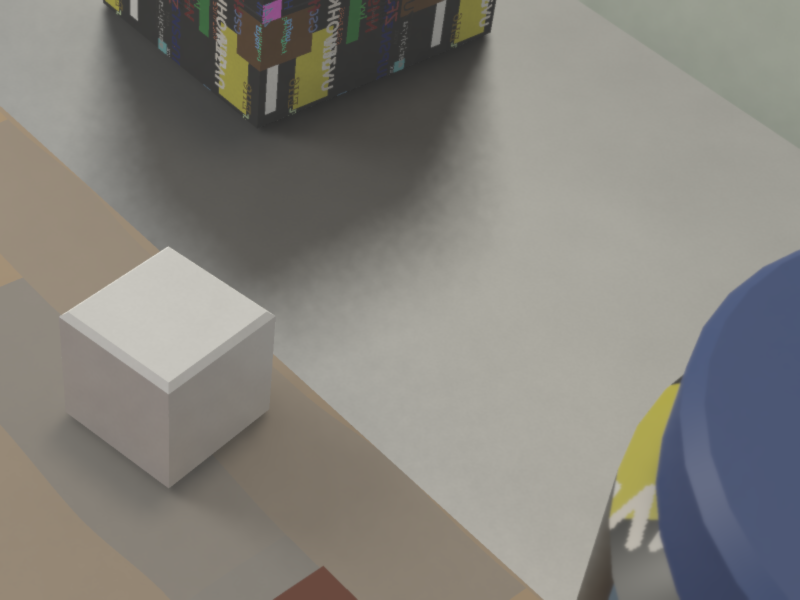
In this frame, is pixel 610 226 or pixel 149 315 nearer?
pixel 149 315

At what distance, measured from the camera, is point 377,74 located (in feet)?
1.406

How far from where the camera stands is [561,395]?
343mm

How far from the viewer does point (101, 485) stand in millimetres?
305

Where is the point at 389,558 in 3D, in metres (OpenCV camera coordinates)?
(-0.002, 0.053, 0.299)

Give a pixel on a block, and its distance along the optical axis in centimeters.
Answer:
[167, 364], 28.9 centimeters

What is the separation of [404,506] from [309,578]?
0.058 meters

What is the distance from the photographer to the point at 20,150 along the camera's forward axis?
1.260 feet

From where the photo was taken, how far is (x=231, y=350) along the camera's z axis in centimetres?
29.7

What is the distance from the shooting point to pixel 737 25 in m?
0.668

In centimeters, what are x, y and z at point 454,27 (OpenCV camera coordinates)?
(1.7, -8.3, 44.1)

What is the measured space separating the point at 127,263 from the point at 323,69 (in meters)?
0.090

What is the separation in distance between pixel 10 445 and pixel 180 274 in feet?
0.169

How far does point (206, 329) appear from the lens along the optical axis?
0.298 m

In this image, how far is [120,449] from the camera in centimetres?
30.9

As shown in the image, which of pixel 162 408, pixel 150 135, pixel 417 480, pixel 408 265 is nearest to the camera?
pixel 162 408

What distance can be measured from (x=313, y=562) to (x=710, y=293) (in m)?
0.138

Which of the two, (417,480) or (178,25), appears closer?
(417,480)
